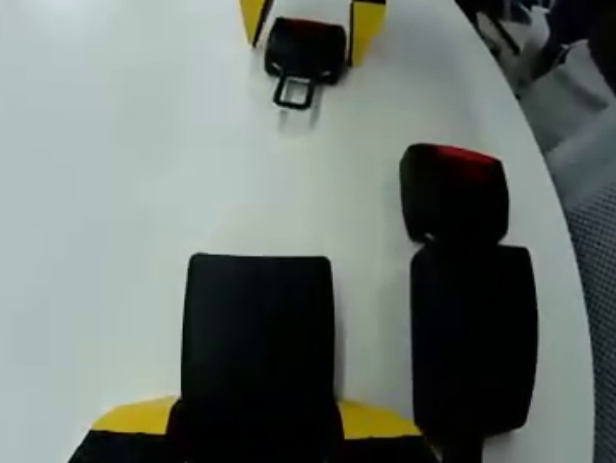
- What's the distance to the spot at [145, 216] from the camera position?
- roughly 16.1cm
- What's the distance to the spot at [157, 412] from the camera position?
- roughly 8.8cm
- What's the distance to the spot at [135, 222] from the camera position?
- roughly 15.8cm
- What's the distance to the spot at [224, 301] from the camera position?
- roughly 11.0cm
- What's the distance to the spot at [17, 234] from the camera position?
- roughly 14.6cm
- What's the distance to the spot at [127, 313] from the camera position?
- roughly 13.8cm
